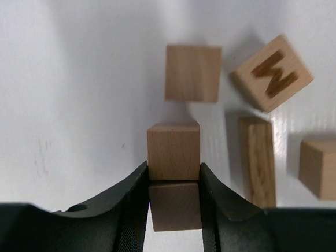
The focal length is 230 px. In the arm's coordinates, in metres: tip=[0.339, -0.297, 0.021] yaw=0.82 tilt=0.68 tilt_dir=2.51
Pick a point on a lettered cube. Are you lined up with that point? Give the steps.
Lettered cube: pixel (272, 71)
Where the gripper would land, going straight down: (175, 166)
Error right in the image ≈ 0.052 m
Error up in the image ≈ 0.060 m
Image right, in the arm's axes = (cos(yaw), sin(yaw)) = (cos(0.82), sin(0.82)) = (0.682, 0.731)
Image up, in the arm's axes = (-sin(yaw), cos(yaw)) = (-0.731, 0.682)
Move = error right × image right + error up × image up = 0.052 × (0.682, 0.731) + 0.060 × (-0.731, 0.682) = (-0.008, 0.079) m
New position = tip + move = (0.339, -0.297) + (-0.008, 0.079) = (0.331, -0.218) m
Length of the move = √((-0.008)² + 0.079²) = 0.079 m
Lined up (within 0.02 m)? 0.079 ≥ 0.02, so no
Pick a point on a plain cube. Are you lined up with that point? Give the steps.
Plain cube: pixel (193, 73)
Where the gripper would land, going straight down: (175, 166)
Error right in the image ≈ 0.012 m
Error up in the image ≈ 0.059 m
Image right, in the arm's axes = (cos(yaw), sin(yaw)) = (cos(0.82), sin(0.82)) = (0.682, 0.731)
Image up, in the arm's axes = (-sin(yaw), cos(yaw)) = (-0.731, 0.682)
Move = error right × image right + error up × image up = 0.012 × (0.682, 0.731) + 0.059 × (-0.731, 0.682) = (-0.035, 0.049) m
New position = tip + move = (0.339, -0.297) + (-0.035, 0.049) = (0.304, -0.248) m
Length of the move = √((-0.035)² + 0.049²) = 0.060 m
Lined up (within 0.02 m)? 0.060 ≥ 0.02, so no
